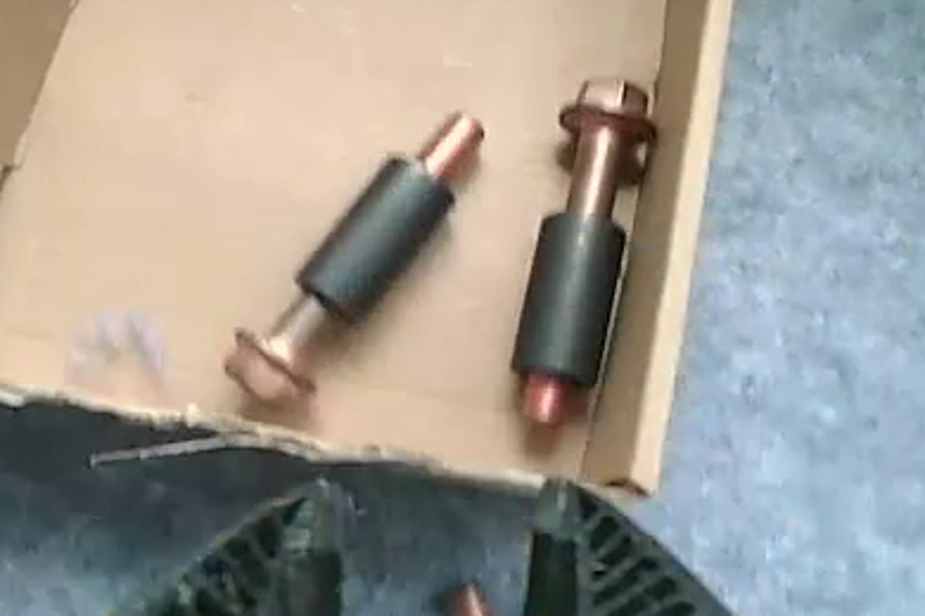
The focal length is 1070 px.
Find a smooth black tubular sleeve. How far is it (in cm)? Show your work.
Location: (392, 219)
Opposite edges: (325, 303), (428, 174)
Apparent span = sqrt((428 - 325)^2 + (303 - 174)^2) = 165 px
Real span: about 3.4 cm
Depth = focal length * real span / apparent span = 1070 * 3.4 / 165 = 22.0 cm
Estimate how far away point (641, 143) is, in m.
0.224
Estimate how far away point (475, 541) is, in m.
0.216
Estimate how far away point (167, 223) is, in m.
0.234
